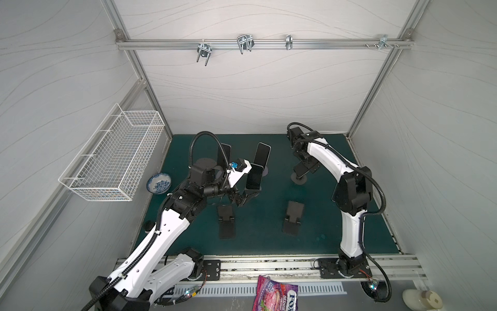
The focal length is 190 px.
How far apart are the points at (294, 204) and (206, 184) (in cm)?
43.6
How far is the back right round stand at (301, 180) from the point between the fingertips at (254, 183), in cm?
44.5
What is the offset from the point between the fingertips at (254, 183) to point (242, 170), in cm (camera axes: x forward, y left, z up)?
-9.9, 3.6, 5.6
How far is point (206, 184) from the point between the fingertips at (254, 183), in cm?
19.1
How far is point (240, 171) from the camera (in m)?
0.570
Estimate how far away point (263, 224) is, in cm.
87.8
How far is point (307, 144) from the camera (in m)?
0.685
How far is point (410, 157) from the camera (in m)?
0.806
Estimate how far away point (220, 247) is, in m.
0.836
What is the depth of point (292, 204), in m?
0.817
